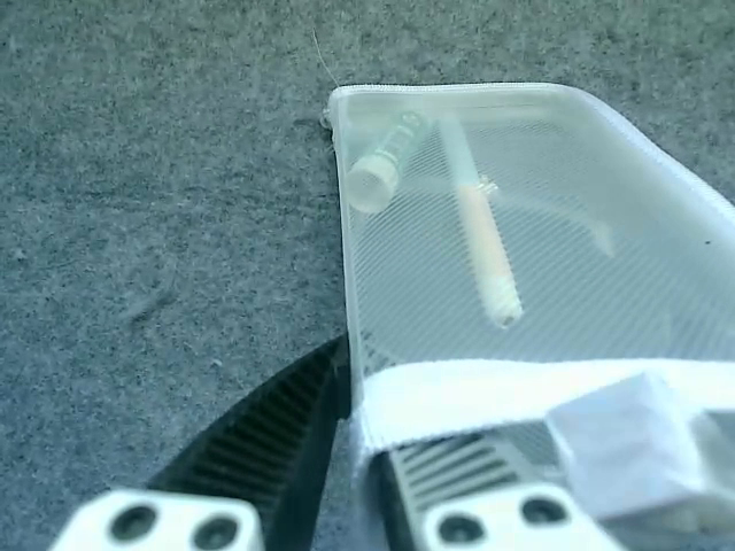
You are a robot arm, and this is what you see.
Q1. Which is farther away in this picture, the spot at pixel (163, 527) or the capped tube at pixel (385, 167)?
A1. the capped tube at pixel (385, 167)

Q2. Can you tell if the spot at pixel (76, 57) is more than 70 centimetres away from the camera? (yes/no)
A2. no

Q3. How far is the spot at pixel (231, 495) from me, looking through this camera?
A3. 8.6 centimetres

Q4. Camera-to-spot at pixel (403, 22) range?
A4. 27.2 centimetres

